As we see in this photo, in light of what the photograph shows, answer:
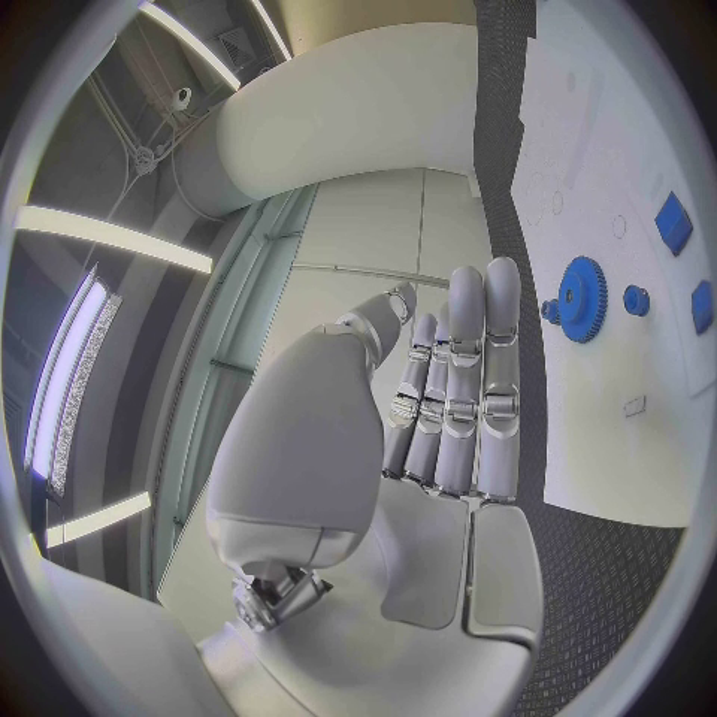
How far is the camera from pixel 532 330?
20.2 cm

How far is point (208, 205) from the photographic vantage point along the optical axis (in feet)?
4.43

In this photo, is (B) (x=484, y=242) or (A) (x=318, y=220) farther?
(A) (x=318, y=220)

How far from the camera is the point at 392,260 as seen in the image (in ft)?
4.08

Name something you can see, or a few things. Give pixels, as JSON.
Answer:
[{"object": "gear", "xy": [578, 298]}]

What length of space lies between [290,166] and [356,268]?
2.769 ft

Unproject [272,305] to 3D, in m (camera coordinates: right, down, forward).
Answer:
(-0.734, -0.362, 1.541)

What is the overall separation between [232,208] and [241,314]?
840 millimetres

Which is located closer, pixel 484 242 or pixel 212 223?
pixel 484 242

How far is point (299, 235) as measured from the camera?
1642 millimetres

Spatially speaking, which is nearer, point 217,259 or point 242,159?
point 242,159

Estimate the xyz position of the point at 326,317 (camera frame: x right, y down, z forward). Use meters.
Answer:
(-0.215, -0.206, 1.184)

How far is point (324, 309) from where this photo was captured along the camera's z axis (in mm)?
1246

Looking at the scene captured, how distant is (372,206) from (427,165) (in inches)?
19.42

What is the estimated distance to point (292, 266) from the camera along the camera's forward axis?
1415mm

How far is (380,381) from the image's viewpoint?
3.388 ft

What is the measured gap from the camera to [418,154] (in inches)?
43.47

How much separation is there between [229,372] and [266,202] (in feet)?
4.77
